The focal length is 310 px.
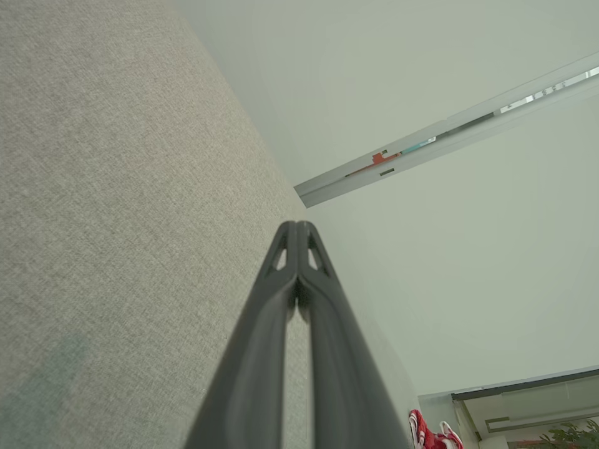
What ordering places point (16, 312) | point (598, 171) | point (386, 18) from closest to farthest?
point (16, 312), point (386, 18), point (598, 171)

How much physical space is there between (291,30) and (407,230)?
1.833ft

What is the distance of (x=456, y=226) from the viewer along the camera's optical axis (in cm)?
80.1

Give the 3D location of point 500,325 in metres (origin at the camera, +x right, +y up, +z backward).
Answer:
(0.622, -0.315, -0.966)

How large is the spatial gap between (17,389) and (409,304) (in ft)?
3.224

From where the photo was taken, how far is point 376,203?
79.5cm

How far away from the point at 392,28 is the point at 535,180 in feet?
1.575

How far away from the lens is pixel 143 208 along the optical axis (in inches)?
7.49

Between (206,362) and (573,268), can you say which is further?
(573,268)

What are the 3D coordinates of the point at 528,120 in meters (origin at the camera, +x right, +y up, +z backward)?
(0.488, 0.223, -0.649)

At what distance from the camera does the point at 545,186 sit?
71.7cm

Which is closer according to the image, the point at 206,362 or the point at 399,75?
the point at 206,362

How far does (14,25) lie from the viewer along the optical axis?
0.153 metres

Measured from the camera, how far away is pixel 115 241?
0.549ft

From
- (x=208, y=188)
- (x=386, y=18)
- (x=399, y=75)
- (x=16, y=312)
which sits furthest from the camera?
(x=399, y=75)

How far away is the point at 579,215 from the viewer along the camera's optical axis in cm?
74.4

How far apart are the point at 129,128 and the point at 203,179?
2.74 inches

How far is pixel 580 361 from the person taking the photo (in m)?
1.004

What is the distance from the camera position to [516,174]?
0.711 m

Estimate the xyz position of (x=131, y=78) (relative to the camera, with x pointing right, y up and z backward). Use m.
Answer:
(-0.128, 0.112, -0.221)

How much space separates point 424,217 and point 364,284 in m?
0.278

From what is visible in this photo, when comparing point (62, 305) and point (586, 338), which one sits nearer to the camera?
point (62, 305)

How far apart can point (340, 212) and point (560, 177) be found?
0.507 m
